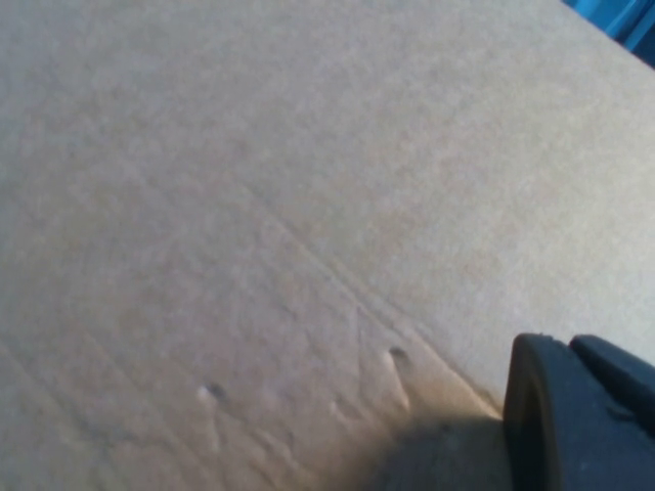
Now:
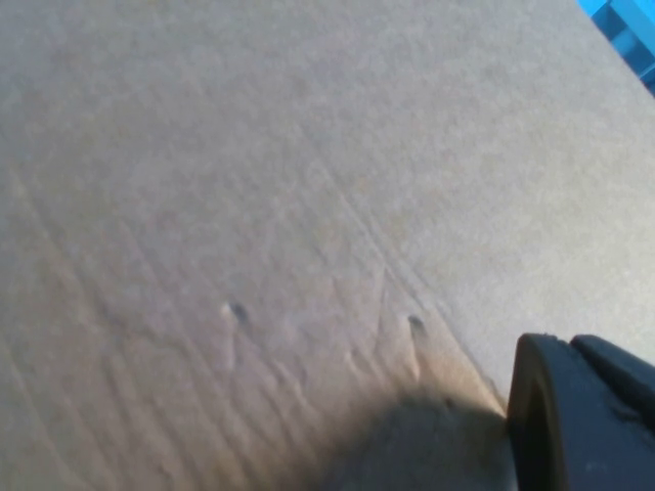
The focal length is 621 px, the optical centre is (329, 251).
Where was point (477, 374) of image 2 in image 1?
[470, 390]
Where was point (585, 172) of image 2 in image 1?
[554, 147]
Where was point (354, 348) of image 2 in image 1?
[338, 396]
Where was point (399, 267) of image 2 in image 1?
[371, 301]
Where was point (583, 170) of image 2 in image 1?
[552, 145]
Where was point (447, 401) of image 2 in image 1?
[444, 425]
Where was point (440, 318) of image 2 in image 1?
[422, 342]
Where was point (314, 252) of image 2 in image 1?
[282, 310]
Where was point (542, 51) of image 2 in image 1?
[488, 34]
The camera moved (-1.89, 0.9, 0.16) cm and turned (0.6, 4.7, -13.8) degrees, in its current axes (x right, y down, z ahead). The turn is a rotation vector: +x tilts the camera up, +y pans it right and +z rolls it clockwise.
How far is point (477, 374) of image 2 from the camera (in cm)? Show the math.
Match in image 1: (470, 390)
Lens distortion: small
With the camera's turn undone = (470, 390) rotated by (-0.6, -4.7, 13.8) degrees = (381, 418)
Disparity in x = 381 - 477 = -96 px
Pixels from centre = 381 - 329 = 52 px
Depth = (focal length * move right - pixels from centre * move ahead) / disparity = (621 * (-1.89) - 52 * 0.16) / (-96) = (-1173.69 - 8.32) / (-96) = -1182.01 / (-96) = 12.3 cm
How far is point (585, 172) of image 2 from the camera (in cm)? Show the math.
Match in image 1: (554, 147)
Lens distortion: small
With the camera's turn undone = (554, 147) rotated by (-0.6, -4.7, 13.8) degrees = (515, 205)
Disparity in x = 515 - 585 = -70 px
Pixels from centre = 515 - 329 = 186 px
Depth = (focal length * move right - pixels from centre * move ahead) / disparity = (621 * (-1.89) - 186 * 0.16) / (-70) = (-1173.69 - 29.76) / (-70) = -1203.45 / (-70) = 17.2 cm
